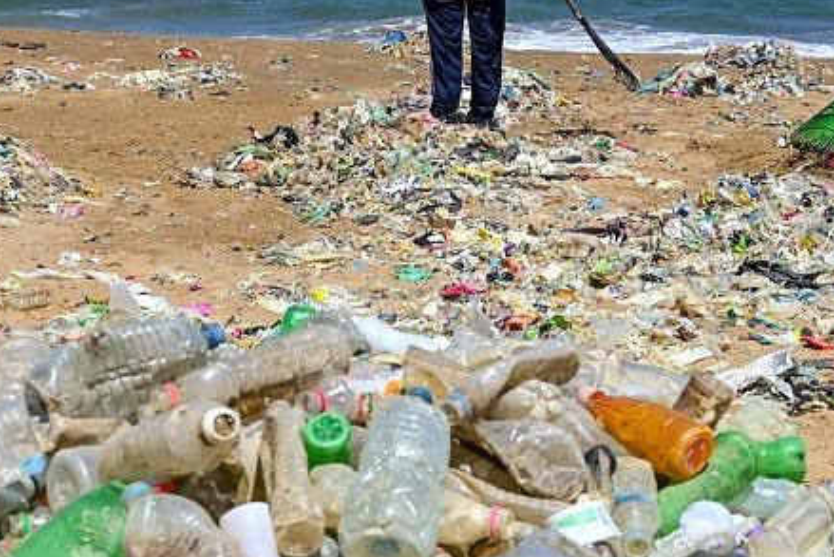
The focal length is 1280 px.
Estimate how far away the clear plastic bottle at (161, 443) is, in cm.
309.0
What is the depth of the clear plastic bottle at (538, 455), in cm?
327.9
